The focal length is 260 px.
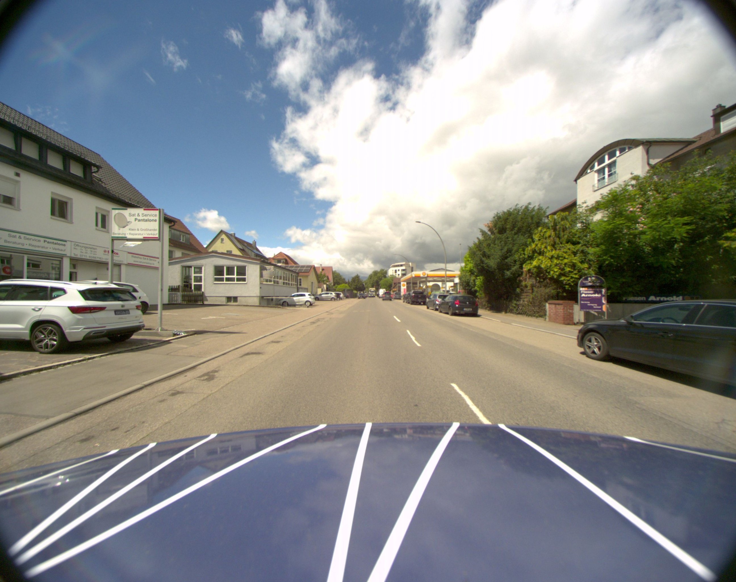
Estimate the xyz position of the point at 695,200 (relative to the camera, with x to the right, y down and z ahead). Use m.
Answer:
(12.63, -3.61, 10.02)

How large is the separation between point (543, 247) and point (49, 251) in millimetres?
25272

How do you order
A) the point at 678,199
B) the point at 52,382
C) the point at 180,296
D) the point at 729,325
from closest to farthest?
the point at 729,325, the point at 52,382, the point at 678,199, the point at 180,296

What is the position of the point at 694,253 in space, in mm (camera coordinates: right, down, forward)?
(14045, -1758, 11178)

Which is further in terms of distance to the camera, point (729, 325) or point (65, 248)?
point (65, 248)

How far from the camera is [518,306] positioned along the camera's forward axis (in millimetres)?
15662

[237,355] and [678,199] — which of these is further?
[678,199]

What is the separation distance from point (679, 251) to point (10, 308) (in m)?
21.4

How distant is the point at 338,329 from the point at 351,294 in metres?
57.5

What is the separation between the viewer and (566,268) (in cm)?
1273

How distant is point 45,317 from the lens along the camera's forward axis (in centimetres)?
563

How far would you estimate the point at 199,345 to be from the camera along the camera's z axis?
788 centimetres

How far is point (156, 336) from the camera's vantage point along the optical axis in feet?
26.4

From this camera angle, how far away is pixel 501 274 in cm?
1615

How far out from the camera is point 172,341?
8169 mm

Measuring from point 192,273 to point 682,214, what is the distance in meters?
37.2

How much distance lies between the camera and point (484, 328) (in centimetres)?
1177

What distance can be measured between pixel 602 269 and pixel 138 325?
19.3m

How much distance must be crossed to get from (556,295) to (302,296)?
24013 millimetres

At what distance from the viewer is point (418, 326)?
12569mm

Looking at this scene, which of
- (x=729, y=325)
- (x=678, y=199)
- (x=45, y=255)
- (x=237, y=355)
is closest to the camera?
(x=729, y=325)

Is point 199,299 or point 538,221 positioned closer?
point 538,221

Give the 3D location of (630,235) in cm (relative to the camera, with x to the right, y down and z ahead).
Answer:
(1040, -231, 1029)
